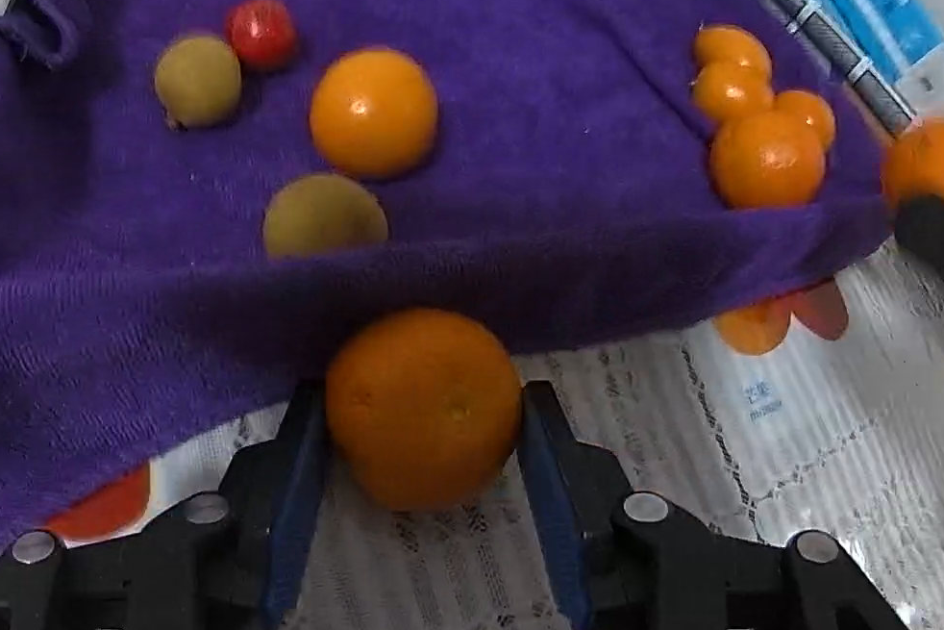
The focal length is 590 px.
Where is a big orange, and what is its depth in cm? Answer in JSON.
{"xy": [425, 408], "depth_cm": 10.0}
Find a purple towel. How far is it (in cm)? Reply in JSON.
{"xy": [483, 2], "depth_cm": 23.2}
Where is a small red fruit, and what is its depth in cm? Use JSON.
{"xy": [261, 33], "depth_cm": 16.3}
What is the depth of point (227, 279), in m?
0.098
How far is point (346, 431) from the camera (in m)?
0.103
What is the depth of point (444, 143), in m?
0.177
